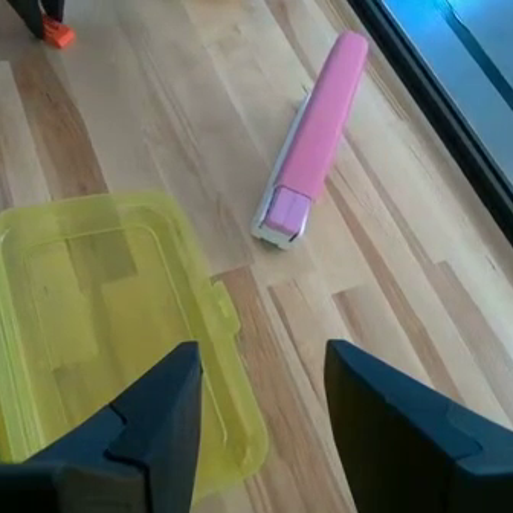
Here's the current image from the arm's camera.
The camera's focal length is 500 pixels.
Q1. How wide do my fingers need to spread to hold the pink stapler? (Unit: centimetres) Number only.
A1. 4

Q2. The length of the pink stapler is what? (Unit: centimetres) Number only.
A2. 19

